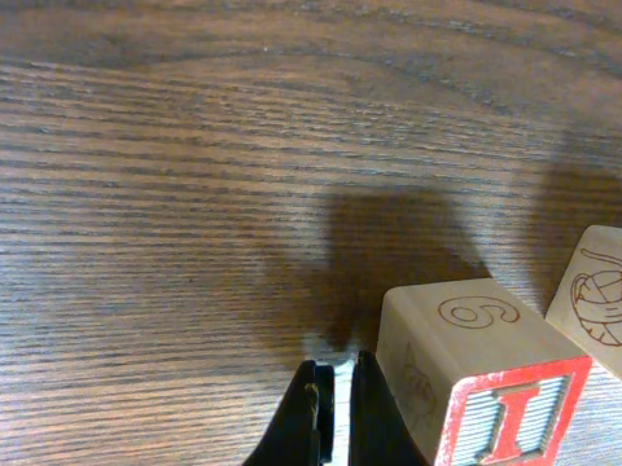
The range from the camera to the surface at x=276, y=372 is 9.8 cm.
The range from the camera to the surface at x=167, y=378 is 9.2 cm.
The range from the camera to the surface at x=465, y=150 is 8.8 cm.
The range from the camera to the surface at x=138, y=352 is 8.8 cm.
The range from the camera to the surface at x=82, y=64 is 6.6 cm.
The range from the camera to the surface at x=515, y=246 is 10.1 cm.
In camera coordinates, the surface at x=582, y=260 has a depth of 10.4 cm.
